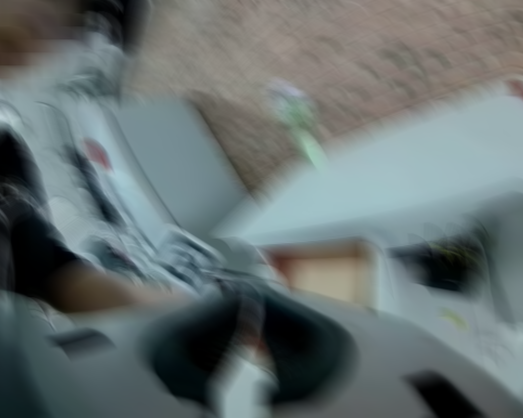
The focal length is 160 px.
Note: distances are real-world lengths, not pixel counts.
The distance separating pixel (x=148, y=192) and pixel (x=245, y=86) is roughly 74.6 centimetres.
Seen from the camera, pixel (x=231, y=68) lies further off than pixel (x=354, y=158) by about 28.5 centimetres.
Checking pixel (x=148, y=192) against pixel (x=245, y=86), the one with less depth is pixel (x=148, y=192).
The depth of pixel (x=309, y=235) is 35.0 centimetres.
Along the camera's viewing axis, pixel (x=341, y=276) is 41.1 centimetres out.
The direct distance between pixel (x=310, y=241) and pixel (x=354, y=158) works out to 29.2 centimetres.
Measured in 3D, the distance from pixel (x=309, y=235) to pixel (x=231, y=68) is 97.0 centimetres.
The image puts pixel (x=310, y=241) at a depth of 36.4 centimetres.
